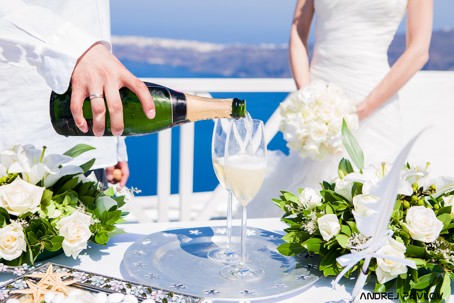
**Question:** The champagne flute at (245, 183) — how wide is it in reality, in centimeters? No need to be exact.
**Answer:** 5 cm

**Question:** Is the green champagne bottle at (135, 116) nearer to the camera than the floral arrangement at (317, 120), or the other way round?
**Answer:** the green champagne bottle

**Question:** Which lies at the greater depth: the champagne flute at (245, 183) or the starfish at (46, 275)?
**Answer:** the champagne flute

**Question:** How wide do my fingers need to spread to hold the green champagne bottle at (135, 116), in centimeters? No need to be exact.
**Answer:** 8 cm

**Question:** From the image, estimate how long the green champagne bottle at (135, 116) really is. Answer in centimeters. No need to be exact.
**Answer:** 32 cm

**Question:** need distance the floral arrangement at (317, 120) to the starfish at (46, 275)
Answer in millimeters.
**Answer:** 815 mm

